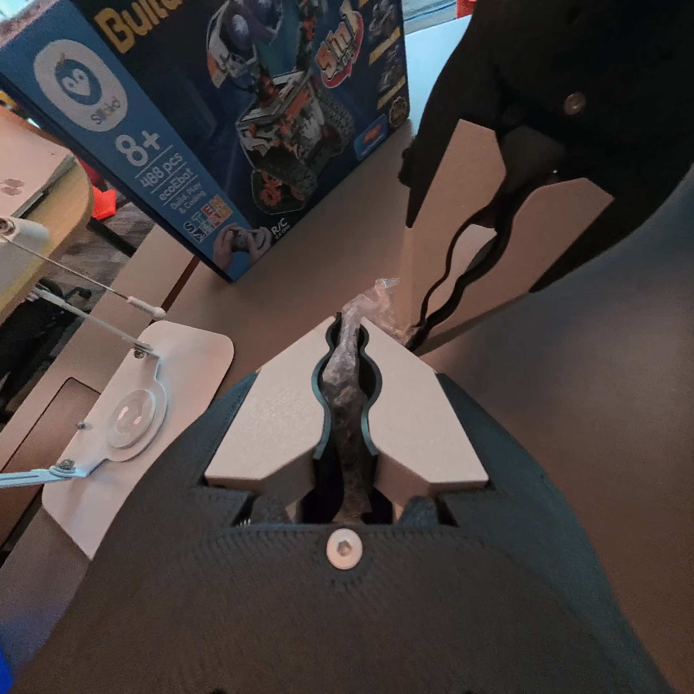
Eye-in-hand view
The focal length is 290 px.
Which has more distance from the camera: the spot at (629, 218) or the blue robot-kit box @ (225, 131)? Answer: The blue robot-kit box @ (225, 131).
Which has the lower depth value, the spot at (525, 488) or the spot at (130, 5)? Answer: The spot at (525, 488).
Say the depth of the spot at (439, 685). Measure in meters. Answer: About 0.037 meters.
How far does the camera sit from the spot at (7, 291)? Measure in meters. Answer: About 0.181 meters.
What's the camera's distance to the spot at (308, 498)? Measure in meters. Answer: About 0.186 meters.
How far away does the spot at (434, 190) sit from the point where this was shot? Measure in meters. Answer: About 0.118 meters.
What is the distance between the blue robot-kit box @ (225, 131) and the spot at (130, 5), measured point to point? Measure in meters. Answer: About 0.083 meters.
